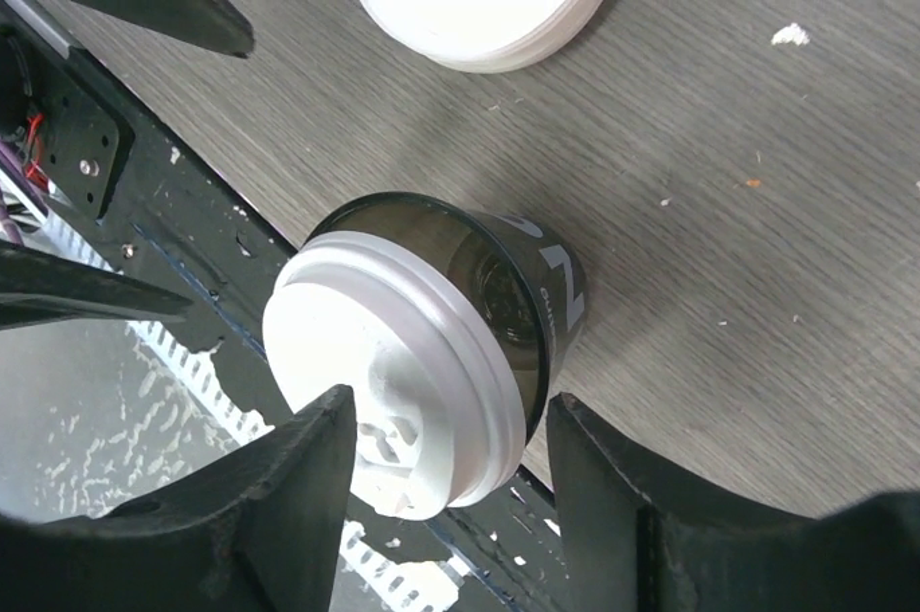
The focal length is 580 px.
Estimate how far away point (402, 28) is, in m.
0.197
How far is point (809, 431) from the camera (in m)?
0.209
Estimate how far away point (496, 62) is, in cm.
19.5
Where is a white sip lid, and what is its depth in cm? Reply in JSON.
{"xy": [375, 328], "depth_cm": 14.3}
